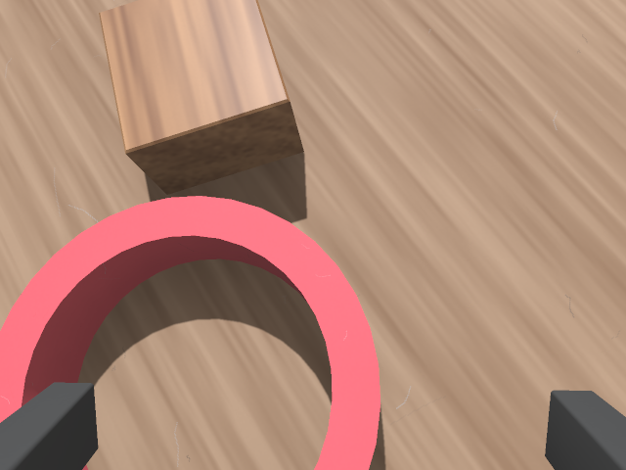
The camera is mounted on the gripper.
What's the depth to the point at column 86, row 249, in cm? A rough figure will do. about 14 cm
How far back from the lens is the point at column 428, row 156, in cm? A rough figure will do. about 16 cm
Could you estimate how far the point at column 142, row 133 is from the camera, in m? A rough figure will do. about 0.14 m
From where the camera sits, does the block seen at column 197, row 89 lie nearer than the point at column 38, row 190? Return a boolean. true
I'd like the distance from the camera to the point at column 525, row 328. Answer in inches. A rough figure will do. about 6 in
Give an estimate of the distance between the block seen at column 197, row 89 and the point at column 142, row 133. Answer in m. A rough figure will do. about 0.02 m
